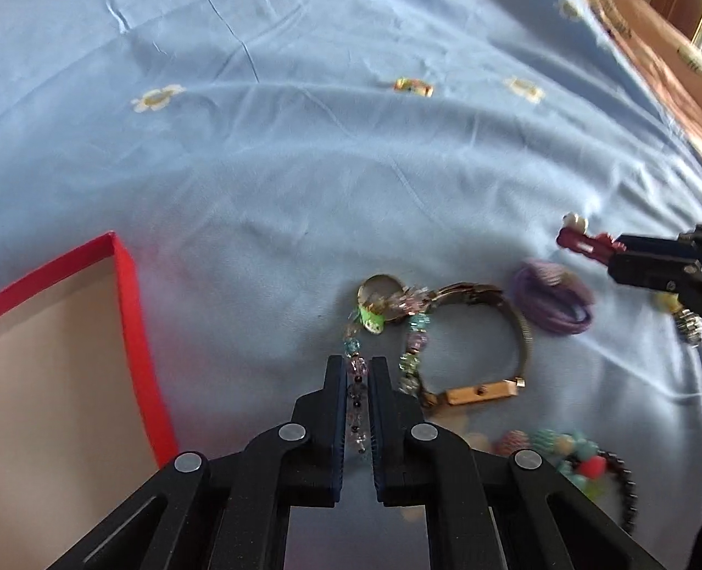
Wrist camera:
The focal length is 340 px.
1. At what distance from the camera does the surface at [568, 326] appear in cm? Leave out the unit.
14.1
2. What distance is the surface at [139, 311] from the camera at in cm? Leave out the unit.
13.9
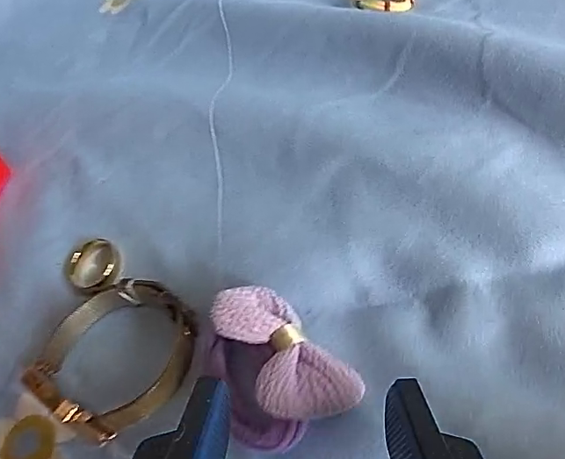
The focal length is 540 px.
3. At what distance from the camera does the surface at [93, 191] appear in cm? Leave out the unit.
23.6
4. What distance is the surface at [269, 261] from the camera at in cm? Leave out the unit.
17.6
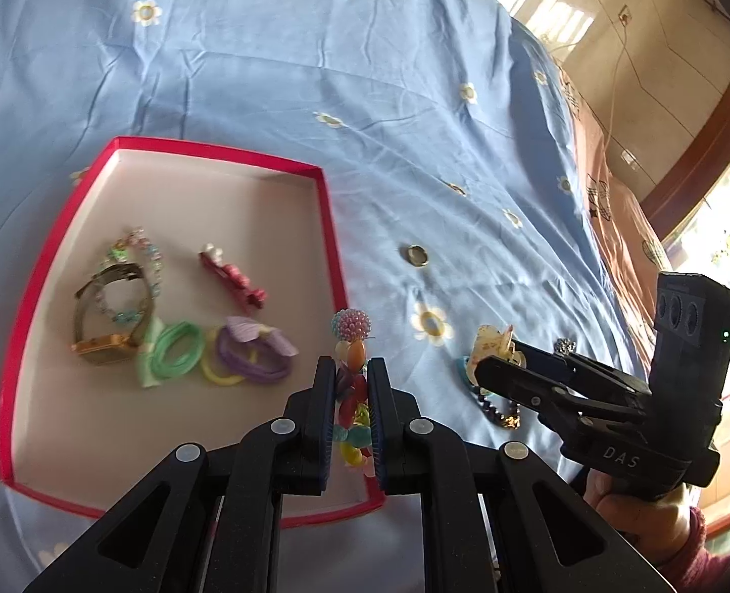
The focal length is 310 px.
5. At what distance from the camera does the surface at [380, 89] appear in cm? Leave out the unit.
43.6
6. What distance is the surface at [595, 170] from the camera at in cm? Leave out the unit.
89.9
